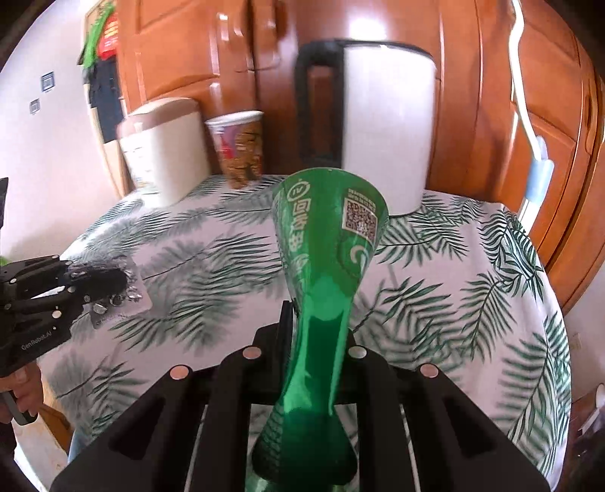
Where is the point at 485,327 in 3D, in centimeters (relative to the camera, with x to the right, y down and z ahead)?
(17.4, 7.0, 15.8)

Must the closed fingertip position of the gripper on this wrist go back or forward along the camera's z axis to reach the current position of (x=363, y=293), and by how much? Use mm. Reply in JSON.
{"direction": "forward", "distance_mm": 77}

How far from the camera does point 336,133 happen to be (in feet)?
0.879

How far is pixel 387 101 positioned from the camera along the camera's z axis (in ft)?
0.699

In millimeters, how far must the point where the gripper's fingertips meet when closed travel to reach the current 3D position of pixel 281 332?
39

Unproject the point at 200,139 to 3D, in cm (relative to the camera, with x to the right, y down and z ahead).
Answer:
(-19.8, -22.7, 40.3)

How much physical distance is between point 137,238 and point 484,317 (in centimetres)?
46.5

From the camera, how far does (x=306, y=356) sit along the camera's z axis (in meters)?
0.063

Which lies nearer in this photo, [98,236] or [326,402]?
[326,402]

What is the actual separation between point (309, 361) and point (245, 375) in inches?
0.92

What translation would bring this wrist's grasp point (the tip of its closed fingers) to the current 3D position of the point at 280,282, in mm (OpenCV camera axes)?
(-20, -7, 96)

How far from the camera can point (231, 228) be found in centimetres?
30.3

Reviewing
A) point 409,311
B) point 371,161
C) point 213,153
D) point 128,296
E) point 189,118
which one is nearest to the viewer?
point 128,296

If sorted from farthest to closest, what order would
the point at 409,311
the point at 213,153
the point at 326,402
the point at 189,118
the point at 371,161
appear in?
the point at 213,153 → the point at 189,118 → the point at 371,161 → the point at 409,311 → the point at 326,402

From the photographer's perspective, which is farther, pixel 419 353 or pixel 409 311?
pixel 409 311

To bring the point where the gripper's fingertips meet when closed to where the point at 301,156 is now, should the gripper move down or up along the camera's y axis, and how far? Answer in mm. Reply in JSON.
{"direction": "up", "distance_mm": 161}

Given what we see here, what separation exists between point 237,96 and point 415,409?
18.65 inches

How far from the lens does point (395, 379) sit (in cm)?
6.3

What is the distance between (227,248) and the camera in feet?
0.890

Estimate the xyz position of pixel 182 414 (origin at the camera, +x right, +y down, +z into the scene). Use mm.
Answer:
(-34, 47, 50)

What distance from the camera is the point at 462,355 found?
14.5 cm

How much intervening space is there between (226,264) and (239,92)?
32.1 cm

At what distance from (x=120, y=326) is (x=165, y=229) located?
0.574ft

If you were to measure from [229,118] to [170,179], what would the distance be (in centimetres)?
14.7

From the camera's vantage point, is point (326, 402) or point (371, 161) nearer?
point (326, 402)

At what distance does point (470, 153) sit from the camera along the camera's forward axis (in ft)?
1.010

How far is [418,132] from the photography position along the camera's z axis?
0.753ft
